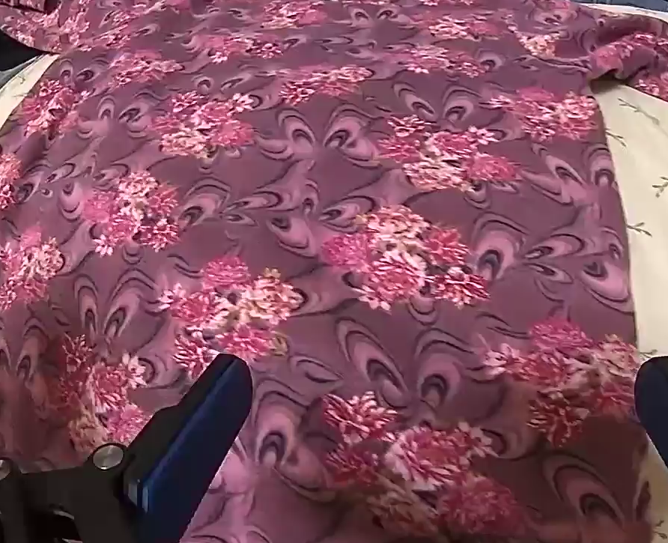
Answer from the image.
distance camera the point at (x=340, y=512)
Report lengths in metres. Approximately 0.162 m
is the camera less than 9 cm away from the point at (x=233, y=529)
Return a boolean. False
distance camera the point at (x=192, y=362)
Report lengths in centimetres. Approximately 18.5 cm
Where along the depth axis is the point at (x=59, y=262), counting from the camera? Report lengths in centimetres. Approximately 22.4 cm
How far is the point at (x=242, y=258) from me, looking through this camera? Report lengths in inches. Approximately 7.9 in
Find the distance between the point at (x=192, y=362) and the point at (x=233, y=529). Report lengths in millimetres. Approximately 71 mm
